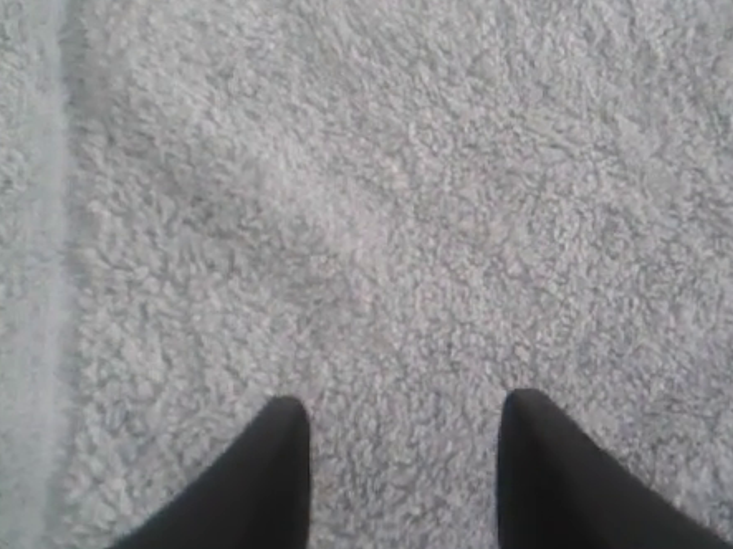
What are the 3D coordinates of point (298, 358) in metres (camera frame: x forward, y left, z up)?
(0.164, 0.014, -0.017)

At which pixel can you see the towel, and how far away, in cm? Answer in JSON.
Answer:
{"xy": [459, 161], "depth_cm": 18.2}

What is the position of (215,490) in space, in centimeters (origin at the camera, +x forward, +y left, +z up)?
(8.8, 1.6, -2.3)

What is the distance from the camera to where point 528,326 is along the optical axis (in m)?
0.17

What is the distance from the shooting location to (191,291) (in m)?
0.17

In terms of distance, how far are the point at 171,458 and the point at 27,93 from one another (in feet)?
0.26

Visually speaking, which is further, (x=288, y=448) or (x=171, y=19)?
(x=171, y=19)

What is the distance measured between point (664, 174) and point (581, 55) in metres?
0.04

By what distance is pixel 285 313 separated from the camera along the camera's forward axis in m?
0.17

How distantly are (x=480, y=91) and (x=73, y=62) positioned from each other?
8.8 centimetres

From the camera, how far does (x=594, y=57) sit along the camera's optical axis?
0.20 m

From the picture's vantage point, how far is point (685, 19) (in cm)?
20.0

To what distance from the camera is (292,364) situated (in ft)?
0.54

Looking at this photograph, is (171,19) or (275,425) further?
(171,19)

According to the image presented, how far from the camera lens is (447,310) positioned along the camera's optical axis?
0.559 ft

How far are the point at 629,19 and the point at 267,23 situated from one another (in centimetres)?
8.8

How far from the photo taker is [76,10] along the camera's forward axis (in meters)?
0.17
